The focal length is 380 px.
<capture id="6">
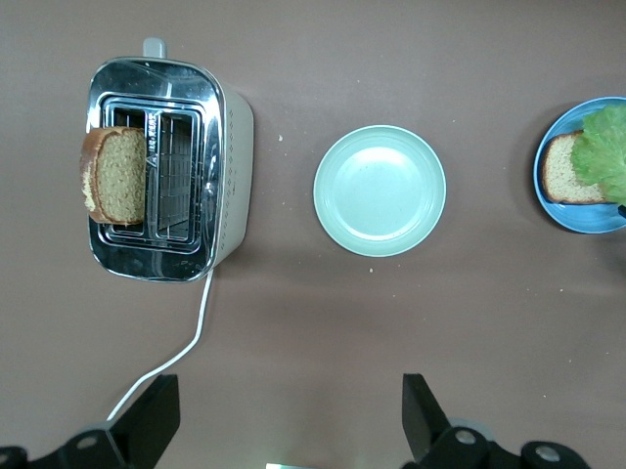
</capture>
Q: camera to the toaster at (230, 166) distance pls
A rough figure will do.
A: 45 centimetres.
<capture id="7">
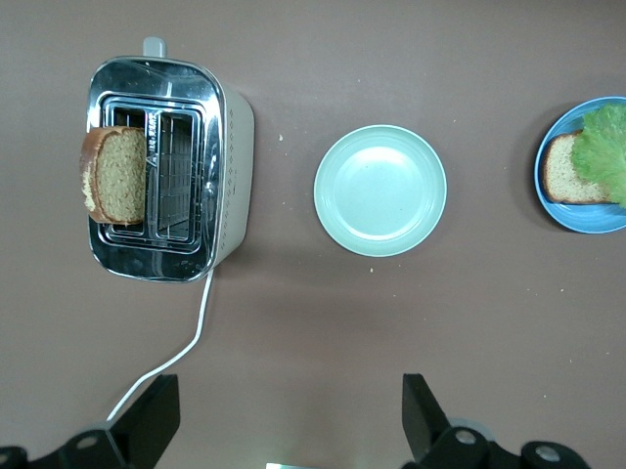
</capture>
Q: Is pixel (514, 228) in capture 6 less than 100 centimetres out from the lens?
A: Yes.
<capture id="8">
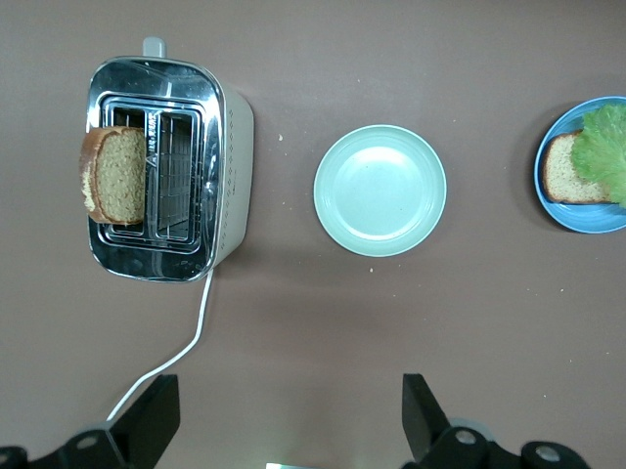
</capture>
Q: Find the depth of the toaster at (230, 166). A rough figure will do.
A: 45 centimetres.
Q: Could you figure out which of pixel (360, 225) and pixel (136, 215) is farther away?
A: Pixel (360, 225).
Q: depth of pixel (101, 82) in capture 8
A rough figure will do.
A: 40 centimetres.
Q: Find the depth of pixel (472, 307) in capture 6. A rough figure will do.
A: 62 centimetres.
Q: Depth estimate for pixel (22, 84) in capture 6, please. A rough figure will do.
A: 58 centimetres.
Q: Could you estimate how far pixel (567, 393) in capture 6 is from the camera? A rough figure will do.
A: 65 centimetres.
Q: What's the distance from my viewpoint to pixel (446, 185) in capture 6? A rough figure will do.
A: 59 centimetres.
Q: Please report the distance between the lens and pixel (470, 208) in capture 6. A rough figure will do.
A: 59 centimetres.
